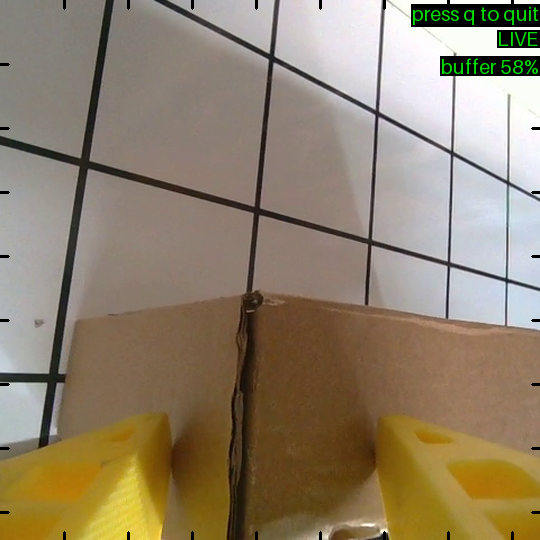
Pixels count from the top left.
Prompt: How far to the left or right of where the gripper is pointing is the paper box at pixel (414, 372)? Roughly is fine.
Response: 33 mm to the right

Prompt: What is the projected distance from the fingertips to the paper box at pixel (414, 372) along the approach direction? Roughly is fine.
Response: 13 mm

